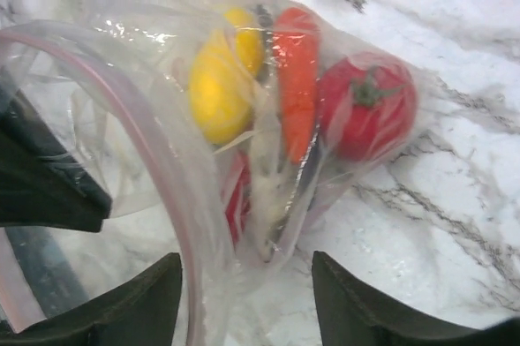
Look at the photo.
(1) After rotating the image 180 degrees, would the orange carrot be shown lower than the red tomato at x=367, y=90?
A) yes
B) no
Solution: A) yes
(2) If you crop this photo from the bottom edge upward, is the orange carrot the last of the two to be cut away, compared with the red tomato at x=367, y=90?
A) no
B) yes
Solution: B) yes
